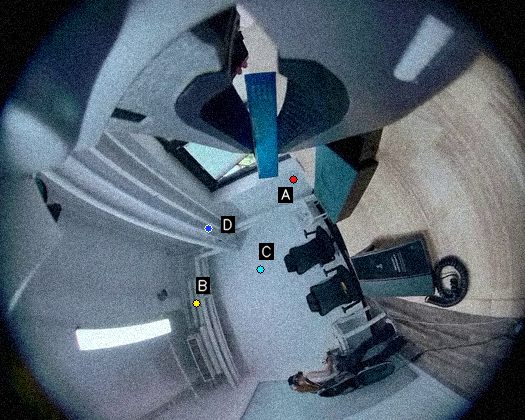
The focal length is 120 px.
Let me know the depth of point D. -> About 5.8 feet
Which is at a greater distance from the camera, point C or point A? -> Point C
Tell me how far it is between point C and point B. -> About 4.7 feet
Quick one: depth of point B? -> About 6.2 feet
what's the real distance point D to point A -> About 5.1 feet
